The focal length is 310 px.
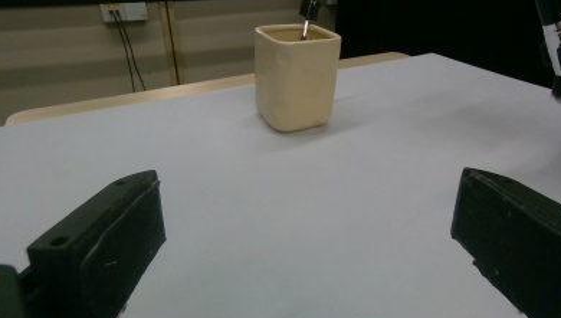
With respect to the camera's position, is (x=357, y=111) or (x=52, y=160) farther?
(x=357, y=111)

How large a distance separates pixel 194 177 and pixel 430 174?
0.239m

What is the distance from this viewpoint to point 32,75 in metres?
1.216

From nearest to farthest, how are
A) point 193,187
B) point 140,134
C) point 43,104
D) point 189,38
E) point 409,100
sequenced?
point 193,187, point 140,134, point 409,100, point 43,104, point 189,38

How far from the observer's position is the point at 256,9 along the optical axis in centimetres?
159.8

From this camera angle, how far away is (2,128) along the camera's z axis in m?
0.373

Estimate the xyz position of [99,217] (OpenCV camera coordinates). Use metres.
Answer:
(-0.039, 0.013, 0.066)

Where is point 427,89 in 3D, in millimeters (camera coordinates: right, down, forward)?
(243, -114, 517)

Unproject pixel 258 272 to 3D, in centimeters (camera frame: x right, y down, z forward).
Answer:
(-1.6, 8.0, 21.9)

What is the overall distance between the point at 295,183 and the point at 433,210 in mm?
126

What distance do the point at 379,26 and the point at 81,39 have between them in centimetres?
132.1

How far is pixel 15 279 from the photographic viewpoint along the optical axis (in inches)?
2.12

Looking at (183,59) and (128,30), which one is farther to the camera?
(183,59)

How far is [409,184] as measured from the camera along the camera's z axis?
1.007ft

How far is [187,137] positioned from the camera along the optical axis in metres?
0.368

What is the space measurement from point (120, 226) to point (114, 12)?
1.469 meters

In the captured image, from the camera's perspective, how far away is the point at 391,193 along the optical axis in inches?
11.62

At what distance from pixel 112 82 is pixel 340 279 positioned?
4.830 feet

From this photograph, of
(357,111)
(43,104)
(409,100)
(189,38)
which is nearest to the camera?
(357,111)

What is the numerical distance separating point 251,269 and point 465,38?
1293mm

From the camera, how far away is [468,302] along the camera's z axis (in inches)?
8.08

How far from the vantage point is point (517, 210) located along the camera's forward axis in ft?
0.235

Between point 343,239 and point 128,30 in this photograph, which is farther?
point 128,30
